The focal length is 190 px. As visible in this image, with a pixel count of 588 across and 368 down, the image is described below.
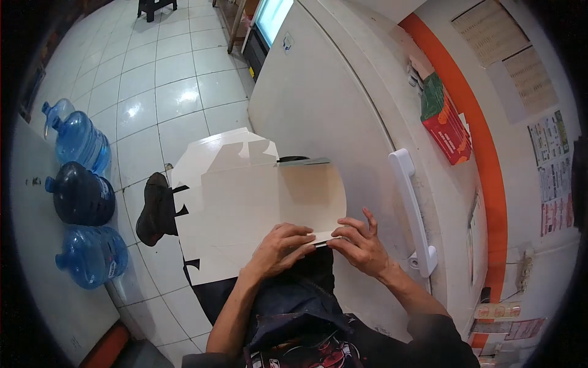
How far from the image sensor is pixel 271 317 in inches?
9.86

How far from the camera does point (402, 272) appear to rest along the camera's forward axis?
317mm

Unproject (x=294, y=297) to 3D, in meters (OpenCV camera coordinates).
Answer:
(-0.009, 0.240, 0.348)

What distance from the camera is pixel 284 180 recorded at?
0.415 metres

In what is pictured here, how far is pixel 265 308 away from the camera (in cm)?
32.6

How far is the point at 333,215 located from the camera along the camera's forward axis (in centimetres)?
43.0

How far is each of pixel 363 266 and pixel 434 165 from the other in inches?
10.37

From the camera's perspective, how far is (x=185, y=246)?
0.369m

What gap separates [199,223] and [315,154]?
38.8cm

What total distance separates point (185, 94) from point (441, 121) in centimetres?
125.5

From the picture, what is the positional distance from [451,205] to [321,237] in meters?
0.331

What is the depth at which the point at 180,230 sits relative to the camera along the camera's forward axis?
37.3 cm

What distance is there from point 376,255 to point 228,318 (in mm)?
311

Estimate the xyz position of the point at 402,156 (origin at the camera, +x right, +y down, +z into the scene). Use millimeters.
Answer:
(199, -53, 318)

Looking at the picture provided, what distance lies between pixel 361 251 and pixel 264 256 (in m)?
0.181

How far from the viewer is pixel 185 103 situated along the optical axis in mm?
908

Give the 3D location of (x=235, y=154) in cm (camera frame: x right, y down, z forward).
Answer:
(-14.0, -6.5, 39.9)

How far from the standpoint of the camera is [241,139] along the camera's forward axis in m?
0.403
